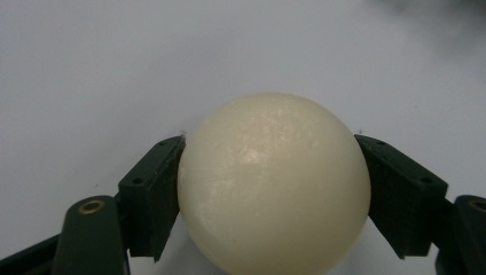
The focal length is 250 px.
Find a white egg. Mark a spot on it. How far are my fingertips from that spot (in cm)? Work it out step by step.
Where the fingertips would meet: pixel (264, 154), depth ≈ 11.4 cm
White egg: pixel (274, 191), depth ≈ 7.1 cm
Forward = object depth - fingertip depth = 7.1 - 11.4 = -4.3 cm
Right of the fingertips ≈ -0.1 cm
Down from the fingertips ≈ 0.8 cm
Total distance = √(forward² + right² + down²) = √((-4.3)² + (-0.1)² + 0.8²) = 4.4 cm
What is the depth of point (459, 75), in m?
0.149
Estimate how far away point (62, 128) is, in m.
0.131
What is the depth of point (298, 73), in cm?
14.7
